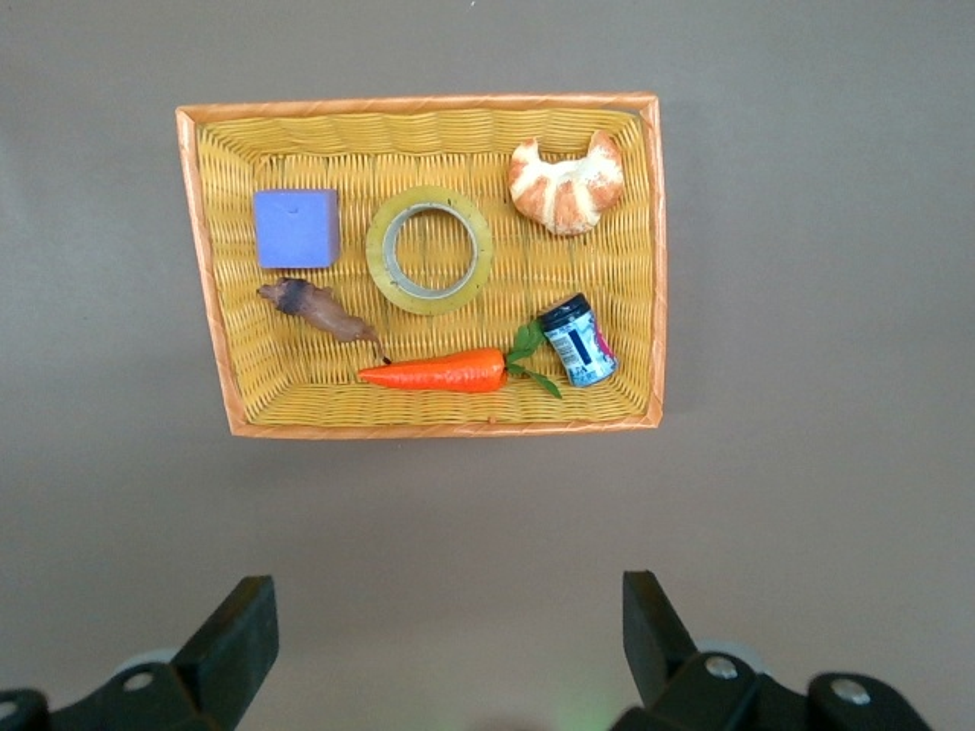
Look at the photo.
The lateral shift required before the jaws line up with the purple cube at (296,221) is 14.9 centimetres to the left.
Relative to the gripper, the tape at (421,300) is on the left.
The along-axis distance from the fingertips to the purple cube at (296,221) works out to 34.9 centimetres.
I can touch the croissant at (567,194) with my fingertips by moving 7.9 centimetres to the right, 16.7 centimetres up and 35.6 centimetres forward.
